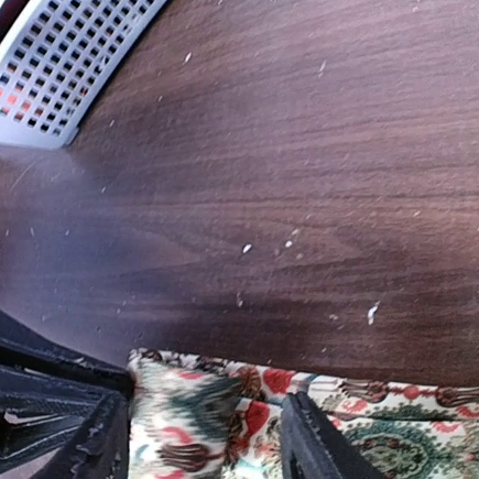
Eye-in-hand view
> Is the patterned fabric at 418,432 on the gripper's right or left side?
right
